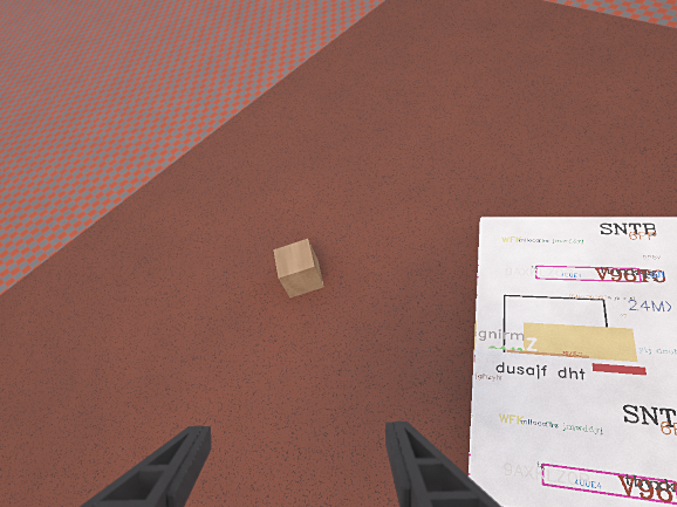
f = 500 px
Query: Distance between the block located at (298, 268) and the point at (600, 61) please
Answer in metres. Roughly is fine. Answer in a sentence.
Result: It comes to 0.37m.
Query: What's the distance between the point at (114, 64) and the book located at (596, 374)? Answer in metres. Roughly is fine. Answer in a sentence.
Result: I get 2.57m.
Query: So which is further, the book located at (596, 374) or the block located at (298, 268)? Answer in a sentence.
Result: The block is deeper.
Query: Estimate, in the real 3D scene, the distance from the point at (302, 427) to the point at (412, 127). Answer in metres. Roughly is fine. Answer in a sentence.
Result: I'd say 0.31m.
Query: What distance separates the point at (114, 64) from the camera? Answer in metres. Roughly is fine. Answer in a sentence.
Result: I'd say 2.36m.
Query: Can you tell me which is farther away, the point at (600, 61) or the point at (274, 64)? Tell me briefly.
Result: Looks like the point at (274, 64).
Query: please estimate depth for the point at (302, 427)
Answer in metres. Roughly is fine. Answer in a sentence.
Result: It's roughly 0.34m from the lens.
